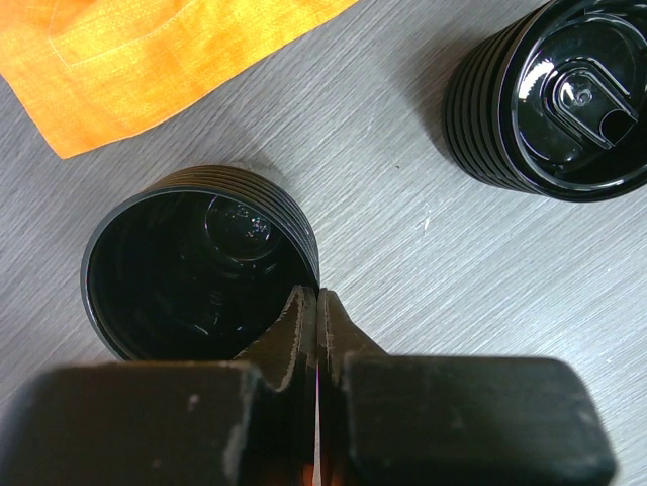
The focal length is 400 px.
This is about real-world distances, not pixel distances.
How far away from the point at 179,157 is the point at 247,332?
0.13m

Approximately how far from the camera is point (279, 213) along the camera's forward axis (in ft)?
0.50

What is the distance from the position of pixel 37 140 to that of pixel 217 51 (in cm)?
12.9

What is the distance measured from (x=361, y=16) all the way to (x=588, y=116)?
13.4 centimetres

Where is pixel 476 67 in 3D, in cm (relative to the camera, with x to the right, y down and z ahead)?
(7.4, -8.6, 19.2)

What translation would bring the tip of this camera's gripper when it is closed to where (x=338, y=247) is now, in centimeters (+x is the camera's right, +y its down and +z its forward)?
(1.3, -1.6, 13.2)

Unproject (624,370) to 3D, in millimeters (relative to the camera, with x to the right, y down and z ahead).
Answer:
(252, 105, 330)

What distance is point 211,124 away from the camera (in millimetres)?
249

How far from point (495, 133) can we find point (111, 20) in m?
0.20

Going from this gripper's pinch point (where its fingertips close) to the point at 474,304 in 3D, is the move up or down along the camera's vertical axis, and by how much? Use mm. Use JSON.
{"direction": "down", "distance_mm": 27}

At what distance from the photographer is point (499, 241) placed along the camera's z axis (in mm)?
284

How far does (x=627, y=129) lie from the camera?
0.595ft

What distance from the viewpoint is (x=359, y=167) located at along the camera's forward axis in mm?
262

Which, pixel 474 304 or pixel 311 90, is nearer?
pixel 311 90

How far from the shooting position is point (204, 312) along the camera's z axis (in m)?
0.20

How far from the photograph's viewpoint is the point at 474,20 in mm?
232

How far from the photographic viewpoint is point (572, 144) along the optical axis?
0.605 feet

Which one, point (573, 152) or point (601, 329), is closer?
point (573, 152)

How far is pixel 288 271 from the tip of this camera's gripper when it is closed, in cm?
7.3

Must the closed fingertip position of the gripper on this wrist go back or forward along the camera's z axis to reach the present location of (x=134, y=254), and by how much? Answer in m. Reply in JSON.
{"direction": "forward", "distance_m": 0.025}

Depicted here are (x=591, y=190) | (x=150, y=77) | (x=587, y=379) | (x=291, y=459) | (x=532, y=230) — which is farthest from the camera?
(x=587, y=379)

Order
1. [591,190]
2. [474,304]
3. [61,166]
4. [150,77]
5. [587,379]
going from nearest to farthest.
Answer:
[591,190]
[150,77]
[61,166]
[474,304]
[587,379]

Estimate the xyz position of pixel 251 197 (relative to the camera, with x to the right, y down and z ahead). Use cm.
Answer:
(-2.7, -1.7, 14.6)

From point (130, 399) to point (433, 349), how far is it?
310mm

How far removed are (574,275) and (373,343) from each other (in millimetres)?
272

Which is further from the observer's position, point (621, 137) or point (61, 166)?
point (61, 166)

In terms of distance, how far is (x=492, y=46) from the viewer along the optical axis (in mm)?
184
